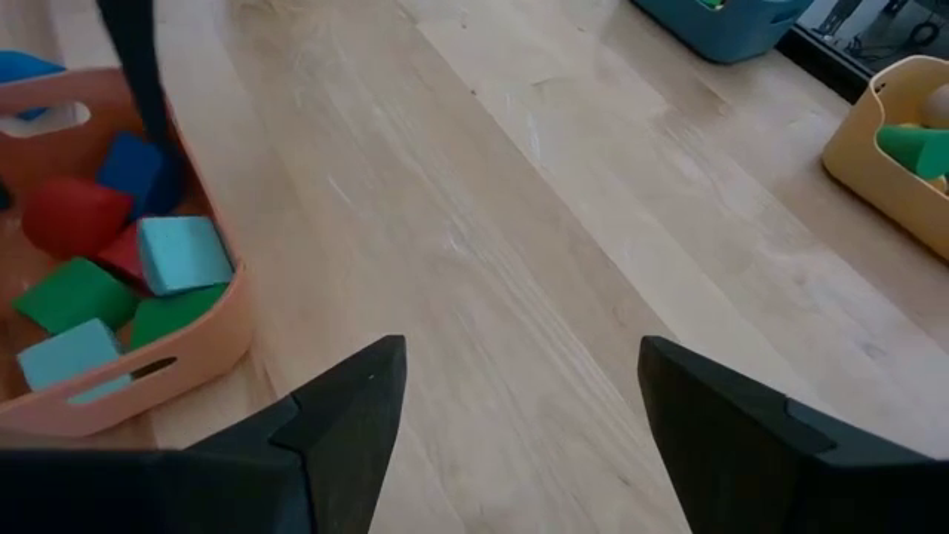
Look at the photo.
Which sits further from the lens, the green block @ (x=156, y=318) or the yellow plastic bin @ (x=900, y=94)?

the yellow plastic bin

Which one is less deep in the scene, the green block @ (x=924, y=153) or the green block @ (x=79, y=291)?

the green block @ (x=79, y=291)

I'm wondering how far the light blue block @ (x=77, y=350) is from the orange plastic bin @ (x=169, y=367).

4.7 cm

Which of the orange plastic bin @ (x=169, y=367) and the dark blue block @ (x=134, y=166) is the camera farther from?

the dark blue block

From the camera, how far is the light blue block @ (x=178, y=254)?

20.7 cm

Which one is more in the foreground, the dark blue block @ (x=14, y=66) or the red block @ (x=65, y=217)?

the red block

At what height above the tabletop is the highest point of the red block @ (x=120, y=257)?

2.1 cm

